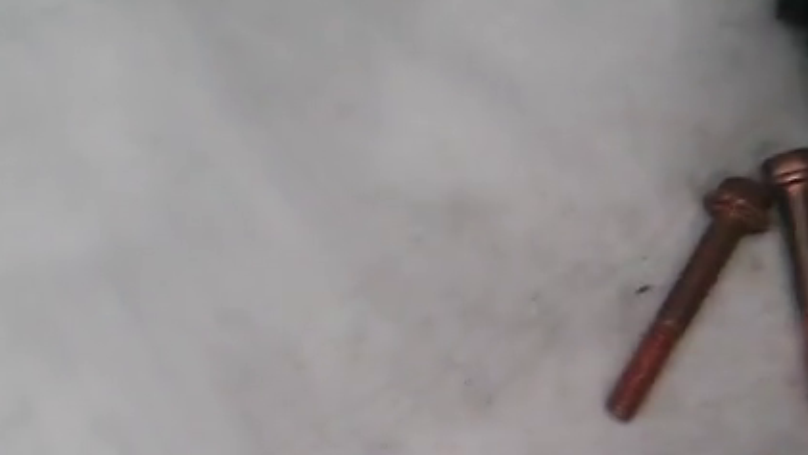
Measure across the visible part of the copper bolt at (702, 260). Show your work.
Actual size ≈ 7.0 cm
Edges: (614, 388), (756, 183)
Apparent size = √((756 - 614)² + (388 - 183)²) = 249 px
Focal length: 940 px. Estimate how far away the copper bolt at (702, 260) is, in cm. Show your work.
Distance from the camera = focal length · actual size / apparent size = 940 · 7.0 / 249 = 26.4 cm
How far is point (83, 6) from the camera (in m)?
0.277
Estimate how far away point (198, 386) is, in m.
0.265
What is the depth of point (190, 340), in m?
0.266
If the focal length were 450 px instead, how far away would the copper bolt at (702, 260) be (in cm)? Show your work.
Distance from the camera = focal length · actual size / apparent size = 450 · 7.0 / 249 = 12.7 cm
